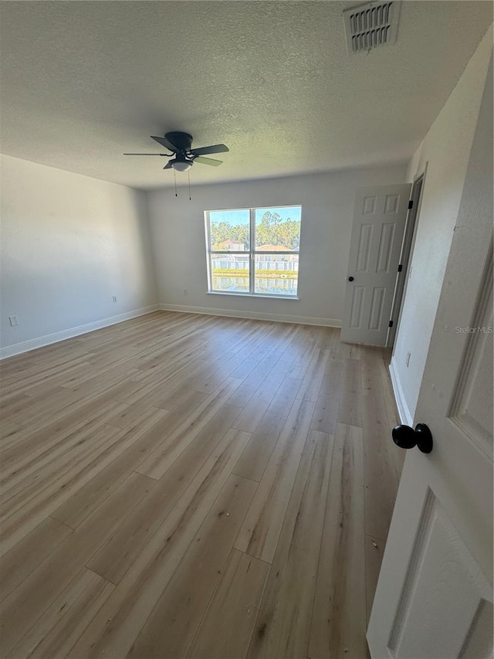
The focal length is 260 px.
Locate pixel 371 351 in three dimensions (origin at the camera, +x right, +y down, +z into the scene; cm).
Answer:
(172, 30, 359)

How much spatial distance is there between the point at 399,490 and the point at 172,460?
55.2 inches

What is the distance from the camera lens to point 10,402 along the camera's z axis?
93.9 inches

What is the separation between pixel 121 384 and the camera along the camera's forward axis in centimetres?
271

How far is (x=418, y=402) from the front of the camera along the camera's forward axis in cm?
70

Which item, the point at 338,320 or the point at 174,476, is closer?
the point at 174,476

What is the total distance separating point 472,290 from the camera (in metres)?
0.52

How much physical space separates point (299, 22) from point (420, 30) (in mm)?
642

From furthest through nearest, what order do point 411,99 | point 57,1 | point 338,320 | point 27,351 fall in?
point 338,320, point 27,351, point 411,99, point 57,1

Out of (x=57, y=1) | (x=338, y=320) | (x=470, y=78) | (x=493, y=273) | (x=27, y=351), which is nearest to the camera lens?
(x=493, y=273)

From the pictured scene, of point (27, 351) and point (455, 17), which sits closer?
point (455, 17)

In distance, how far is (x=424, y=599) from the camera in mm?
612

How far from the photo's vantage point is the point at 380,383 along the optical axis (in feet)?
8.93

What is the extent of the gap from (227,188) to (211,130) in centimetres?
224

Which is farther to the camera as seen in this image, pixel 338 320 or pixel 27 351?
pixel 338 320

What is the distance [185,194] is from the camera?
503cm

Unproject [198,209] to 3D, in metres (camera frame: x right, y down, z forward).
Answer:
(-0.94, -2.33, 5.05)

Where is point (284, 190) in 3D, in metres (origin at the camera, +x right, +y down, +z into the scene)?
(0.63, -2.34, 4.36)

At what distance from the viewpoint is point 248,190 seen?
4.59 metres

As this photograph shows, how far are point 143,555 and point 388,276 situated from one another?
149 inches

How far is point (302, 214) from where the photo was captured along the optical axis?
435 cm

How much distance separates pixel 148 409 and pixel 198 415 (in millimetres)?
457

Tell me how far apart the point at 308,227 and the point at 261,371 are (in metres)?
2.75
